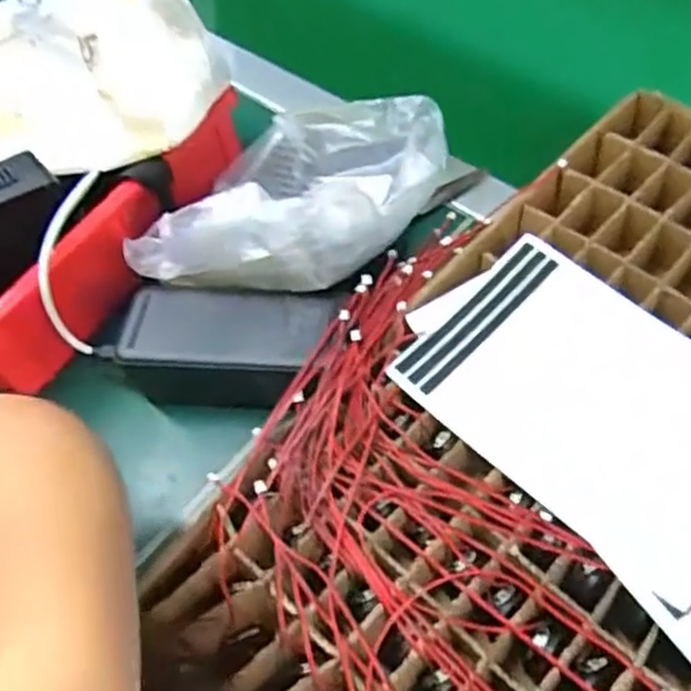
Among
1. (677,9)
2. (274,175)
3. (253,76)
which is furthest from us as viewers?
(677,9)

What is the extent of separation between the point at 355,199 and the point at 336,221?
16mm

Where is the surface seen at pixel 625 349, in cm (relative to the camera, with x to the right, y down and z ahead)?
(15.2, 0.2, 37.3)

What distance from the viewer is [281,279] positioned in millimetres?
413

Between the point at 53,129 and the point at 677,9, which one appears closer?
the point at 53,129

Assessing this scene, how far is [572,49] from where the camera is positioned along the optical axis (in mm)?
1069

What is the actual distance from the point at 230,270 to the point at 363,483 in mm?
148

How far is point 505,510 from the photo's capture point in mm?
333

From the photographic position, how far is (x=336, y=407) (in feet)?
1.210

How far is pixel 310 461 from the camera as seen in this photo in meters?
0.360

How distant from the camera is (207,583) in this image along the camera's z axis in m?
0.347

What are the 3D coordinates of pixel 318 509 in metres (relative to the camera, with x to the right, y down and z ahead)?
(-0.011, 0.078, 0.348)

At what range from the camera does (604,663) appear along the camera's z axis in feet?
1.005

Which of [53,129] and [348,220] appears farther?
[53,129]

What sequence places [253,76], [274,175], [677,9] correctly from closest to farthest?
[274,175], [253,76], [677,9]

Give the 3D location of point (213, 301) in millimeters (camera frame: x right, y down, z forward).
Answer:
(-74, -26, 425)

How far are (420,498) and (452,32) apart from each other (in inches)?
37.60

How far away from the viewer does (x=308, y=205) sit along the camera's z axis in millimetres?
376

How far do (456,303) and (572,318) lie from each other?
65mm

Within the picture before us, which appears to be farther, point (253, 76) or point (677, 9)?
point (677, 9)

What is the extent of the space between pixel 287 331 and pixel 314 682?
177 mm

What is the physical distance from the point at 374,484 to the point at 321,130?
258 millimetres

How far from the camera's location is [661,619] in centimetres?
29.7
